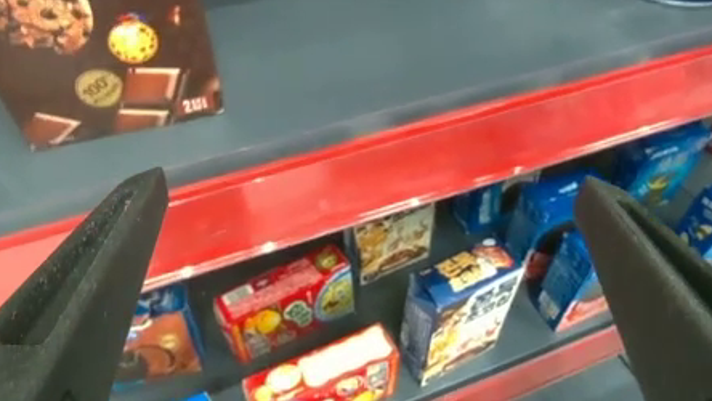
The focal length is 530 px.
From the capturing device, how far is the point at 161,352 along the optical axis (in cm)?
57.5

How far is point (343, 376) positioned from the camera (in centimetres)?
53.6

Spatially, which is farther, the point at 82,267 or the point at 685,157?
the point at 685,157

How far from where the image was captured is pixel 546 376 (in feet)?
2.199

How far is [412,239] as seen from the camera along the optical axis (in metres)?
0.680

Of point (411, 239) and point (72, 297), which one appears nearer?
point (72, 297)

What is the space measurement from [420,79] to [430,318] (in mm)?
288

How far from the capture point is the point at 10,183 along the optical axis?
0.772 feet

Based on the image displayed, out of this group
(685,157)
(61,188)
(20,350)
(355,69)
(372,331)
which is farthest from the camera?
(685,157)

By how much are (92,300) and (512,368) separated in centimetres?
62.1

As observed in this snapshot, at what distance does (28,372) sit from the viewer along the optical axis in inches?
2.79

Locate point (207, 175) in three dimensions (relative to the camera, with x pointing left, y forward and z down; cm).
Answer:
(7.3, 25.4, -1.2)

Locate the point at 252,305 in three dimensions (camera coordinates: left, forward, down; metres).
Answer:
(0.116, 0.573, 0.117)

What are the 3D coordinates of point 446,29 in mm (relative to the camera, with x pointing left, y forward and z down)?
(-55, 329, -105)

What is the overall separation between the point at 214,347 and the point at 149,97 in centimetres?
44.2

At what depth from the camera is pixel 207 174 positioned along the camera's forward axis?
0.254m

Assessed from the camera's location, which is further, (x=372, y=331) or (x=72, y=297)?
(x=372, y=331)

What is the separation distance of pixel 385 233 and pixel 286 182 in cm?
40.0

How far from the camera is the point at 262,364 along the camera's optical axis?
0.618 metres

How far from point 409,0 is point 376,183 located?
146 millimetres

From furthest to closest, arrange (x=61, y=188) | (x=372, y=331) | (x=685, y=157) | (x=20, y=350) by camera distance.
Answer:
(x=685, y=157) > (x=372, y=331) > (x=61, y=188) > (x=20, y=350)

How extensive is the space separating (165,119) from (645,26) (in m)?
0.290

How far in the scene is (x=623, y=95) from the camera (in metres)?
0.312
